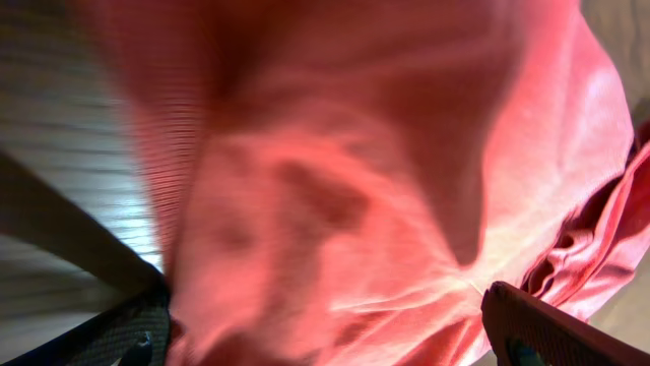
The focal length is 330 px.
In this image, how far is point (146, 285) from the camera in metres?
0.091

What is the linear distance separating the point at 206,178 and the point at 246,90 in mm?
24

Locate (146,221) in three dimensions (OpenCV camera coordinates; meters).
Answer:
(-0.045, 0.009, 0.082)

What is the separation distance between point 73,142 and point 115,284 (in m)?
0.040

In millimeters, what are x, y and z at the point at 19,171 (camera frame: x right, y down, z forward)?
(-60, -2, 64)

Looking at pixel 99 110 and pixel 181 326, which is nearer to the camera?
pixel 99 110

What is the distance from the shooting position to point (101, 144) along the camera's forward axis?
0.227ft

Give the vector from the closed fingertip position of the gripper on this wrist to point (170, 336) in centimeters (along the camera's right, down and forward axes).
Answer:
(-4.5, 1.1, 0.0)

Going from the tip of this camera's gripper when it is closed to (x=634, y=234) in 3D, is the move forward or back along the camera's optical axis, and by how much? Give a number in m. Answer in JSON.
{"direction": "forward", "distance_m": 0.145}

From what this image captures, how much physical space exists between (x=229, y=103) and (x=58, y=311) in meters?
0.068

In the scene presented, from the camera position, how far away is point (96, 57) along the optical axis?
62 mm

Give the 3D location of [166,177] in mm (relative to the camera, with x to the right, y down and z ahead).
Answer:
(-38, -1, 78)

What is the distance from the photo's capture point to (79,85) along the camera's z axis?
0.063 m

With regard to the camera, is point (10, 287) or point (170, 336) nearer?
point (10, 287)

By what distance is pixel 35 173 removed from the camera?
2.58 inches

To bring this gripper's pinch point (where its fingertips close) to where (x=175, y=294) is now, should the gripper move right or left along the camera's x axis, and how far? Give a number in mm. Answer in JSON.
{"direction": "left", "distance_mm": 43}

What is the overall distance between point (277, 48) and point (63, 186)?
0.055m

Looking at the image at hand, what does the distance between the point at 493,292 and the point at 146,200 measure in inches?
3.70

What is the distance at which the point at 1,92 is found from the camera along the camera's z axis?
0.058m

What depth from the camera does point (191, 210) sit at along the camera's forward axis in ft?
0.281

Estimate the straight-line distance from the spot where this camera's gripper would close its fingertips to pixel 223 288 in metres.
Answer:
0.029

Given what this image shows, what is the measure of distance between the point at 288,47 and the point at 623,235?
286mm

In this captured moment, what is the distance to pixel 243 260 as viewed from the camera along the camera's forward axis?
0.310ft

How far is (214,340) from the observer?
0.103 m
